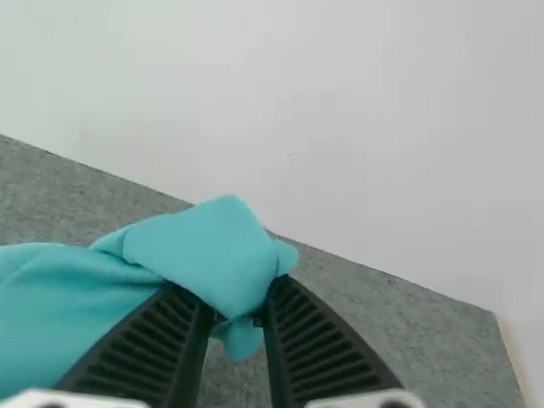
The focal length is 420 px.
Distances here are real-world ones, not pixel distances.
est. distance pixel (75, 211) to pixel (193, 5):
26.8 centimetres
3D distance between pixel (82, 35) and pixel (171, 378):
44.5 centimetres
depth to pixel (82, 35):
43.9 centimetres
